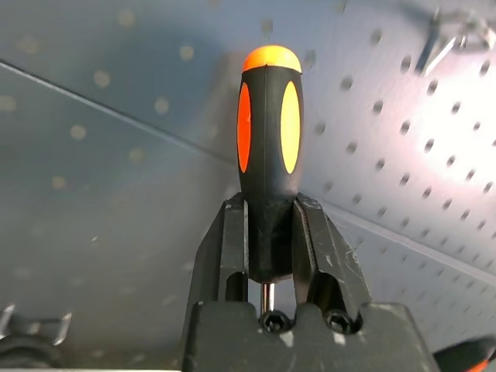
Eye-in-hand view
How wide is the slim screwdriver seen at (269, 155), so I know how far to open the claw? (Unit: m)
0.022

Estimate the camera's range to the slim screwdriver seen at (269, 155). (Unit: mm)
107

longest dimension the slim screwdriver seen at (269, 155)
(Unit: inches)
3.3

